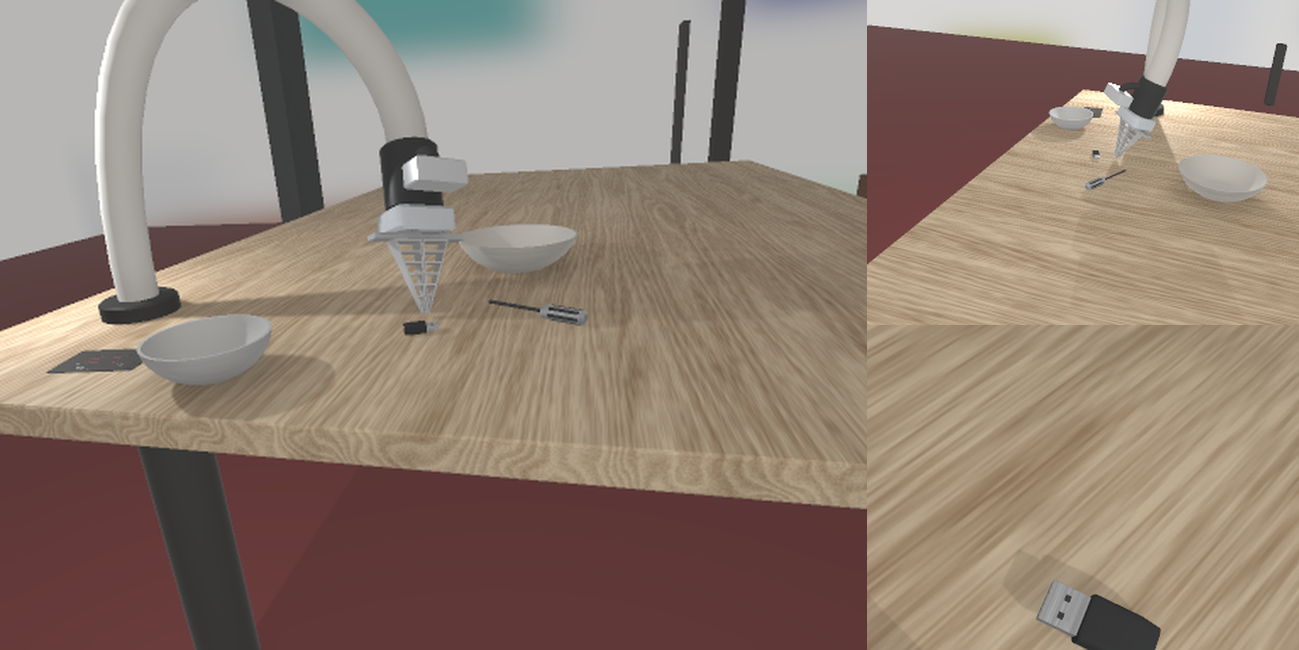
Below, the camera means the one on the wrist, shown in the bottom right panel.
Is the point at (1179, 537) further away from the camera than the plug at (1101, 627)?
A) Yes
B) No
A

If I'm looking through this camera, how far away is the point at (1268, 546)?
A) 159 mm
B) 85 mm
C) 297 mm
A

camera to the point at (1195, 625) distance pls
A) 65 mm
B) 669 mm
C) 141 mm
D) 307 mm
C

